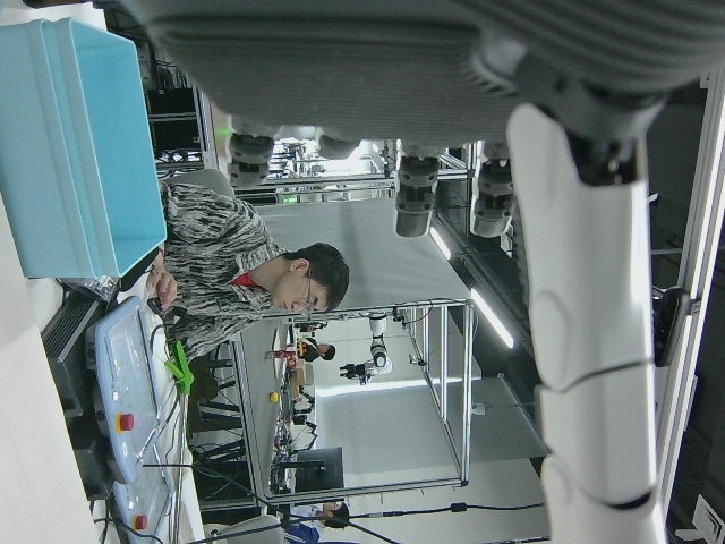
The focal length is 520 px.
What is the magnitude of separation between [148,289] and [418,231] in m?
1.15

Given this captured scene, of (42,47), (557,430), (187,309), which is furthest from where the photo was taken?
(187,309)

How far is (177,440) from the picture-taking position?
4.450 feet

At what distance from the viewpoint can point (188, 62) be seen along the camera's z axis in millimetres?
89

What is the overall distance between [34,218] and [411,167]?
2.228 ft

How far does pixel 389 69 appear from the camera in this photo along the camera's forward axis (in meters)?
0.09

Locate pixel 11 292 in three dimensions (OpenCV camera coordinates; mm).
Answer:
(-446, 29, 661)

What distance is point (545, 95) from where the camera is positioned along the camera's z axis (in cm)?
8.5

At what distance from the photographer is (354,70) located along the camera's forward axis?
8.7 centimetres

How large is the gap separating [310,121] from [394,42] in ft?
0.08

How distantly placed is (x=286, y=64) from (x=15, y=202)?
2.480ft

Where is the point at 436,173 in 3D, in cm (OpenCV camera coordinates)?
(3.0, -3.9, 21.4)

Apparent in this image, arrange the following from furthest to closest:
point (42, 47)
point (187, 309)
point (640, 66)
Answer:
1. point (187, 309)
2. point (42, 47)
3. point (640, 66)

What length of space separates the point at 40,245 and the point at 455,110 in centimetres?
77.4

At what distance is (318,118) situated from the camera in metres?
0.10

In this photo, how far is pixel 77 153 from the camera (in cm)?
69.4

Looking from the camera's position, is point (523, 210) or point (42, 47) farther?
point (42, 47)

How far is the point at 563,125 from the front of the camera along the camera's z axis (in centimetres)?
8.8

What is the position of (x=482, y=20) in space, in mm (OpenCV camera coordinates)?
(17, -36, 75)

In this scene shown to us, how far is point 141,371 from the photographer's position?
1030 mm

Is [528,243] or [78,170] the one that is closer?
[528,243]

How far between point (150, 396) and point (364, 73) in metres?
1.12

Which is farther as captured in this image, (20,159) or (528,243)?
(20,159)
